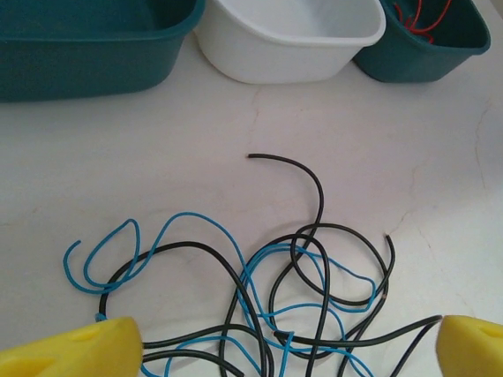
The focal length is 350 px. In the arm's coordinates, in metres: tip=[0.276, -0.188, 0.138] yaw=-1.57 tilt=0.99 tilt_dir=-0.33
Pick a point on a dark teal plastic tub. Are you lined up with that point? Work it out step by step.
Dark teal plastic tub: at (69, 46)
Going straight down, the gripper lands at: (198, 357)
Gap right in the picture ≈ -0.089 m
Gap up in the picture ≈ 0.135 m
Picture right, in the arm's axes = (cos(yaw), sin(yaw)) = (cos(-1.57), sin(-1.57)) = (0.001, -1.000)
Picture up, in the arm's axes = (-sin(yaw), cos(yaw)) = (1.000, 0.001)
Move = gap right × picture right + gap up × picture up = -0.089 × (0.001, -1.000) + 0.135 × (1.000, 0.001) = (0.135, 0.089) m
Goal = tip + move = (0.276, -0.188) + (0.135, 0.089) = (0.411, -0.099) m
Length of the move = √(0.135² + 0.089²) = 0.162 m
Lined up (within 0.02 m)? 0.162 ≥ 0.02, so no
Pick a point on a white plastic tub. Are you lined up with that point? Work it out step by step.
White plastic tub: at (261, 38)
Going straight down, the gripper lands at: (198, 357)
Gap right in the picture ≈ 0.011 m
Gap up in the picture ≈ 0.194 m
Picture right, in the arm's axes = (cos(yaw), sin(yaw)) = (cos(-1.57), sin(-1.57)) = (0.001, -1.000)
Picture up, in the arm's axes = (-sin(yaw), cos(yaw)) = (1.000, 0.001)
Move = gap right × picture right + gap up × picture up = 0.011 × (0.001, -1.000) + 0.194 × (1.000, 0.001) = (0.194, -0.011) m
Goal = tip + move = (0.276, -0.188) + (0.194, -0.011) = (0.470, -0.199) m
Length of the move = √(0.194² + (-0.011)²) = 0.194 m
Lined up (within 0.02 m)? 0.194 ≥ 0.02, so no
